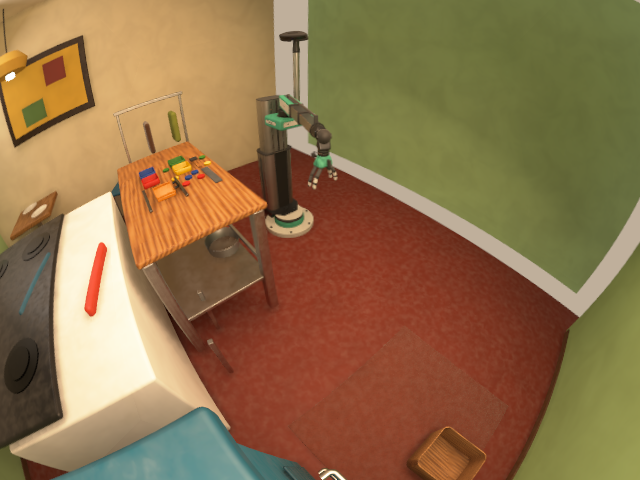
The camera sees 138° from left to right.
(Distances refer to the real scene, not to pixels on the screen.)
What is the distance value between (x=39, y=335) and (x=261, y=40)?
375.3cm

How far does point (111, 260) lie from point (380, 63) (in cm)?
324.4

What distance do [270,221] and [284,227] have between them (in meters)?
0.182

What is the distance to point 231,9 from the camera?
2.261m

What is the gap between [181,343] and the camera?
5.308 ft

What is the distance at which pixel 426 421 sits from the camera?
1242 mm

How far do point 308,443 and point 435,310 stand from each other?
52.01 inches

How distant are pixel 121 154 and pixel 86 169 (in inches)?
18.84

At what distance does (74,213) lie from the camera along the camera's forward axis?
1.288 m

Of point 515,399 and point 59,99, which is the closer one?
point 515,399

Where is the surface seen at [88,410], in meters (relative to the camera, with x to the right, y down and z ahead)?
(-0.728, 0.537, 0.483)

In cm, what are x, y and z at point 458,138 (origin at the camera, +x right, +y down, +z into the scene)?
(146.4, -107.3, 241.2)

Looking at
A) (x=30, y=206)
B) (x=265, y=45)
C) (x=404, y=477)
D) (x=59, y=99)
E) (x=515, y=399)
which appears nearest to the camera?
(x=404, y=477)

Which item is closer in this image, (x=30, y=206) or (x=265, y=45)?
(x=30, y=206)

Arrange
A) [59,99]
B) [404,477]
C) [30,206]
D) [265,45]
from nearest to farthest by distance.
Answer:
[404,477] < [59,99] < [30,206] < [265,45]

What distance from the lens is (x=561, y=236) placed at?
1881 mm

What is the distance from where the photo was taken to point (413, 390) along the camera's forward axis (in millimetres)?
1406

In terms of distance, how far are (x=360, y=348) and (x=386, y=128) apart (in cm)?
261.3

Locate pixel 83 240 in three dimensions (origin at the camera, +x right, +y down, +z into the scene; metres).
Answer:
(-1.331, 0.003, 1.082)

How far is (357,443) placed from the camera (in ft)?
3.848

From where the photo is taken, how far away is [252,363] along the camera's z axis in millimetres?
1557

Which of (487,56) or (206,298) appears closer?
(206,298)

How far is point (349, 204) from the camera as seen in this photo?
2.941 metres
